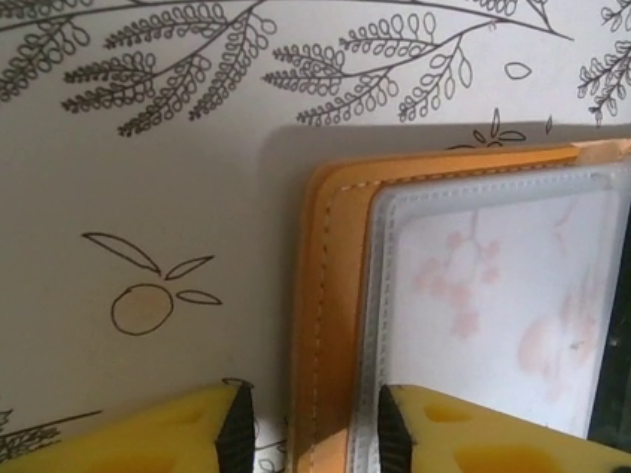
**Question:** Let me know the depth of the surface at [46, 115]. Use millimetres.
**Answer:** Its depth is about 68 mm.

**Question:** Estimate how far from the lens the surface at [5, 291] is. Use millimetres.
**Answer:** It's about 72 mm away.

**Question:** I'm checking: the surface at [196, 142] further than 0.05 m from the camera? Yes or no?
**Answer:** yes

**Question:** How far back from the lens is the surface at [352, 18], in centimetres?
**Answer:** Around 8.4 cm.

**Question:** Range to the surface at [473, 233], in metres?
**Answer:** It's about 0.098 m away.

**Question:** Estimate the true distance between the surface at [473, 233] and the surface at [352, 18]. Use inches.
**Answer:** About 1.6 in.

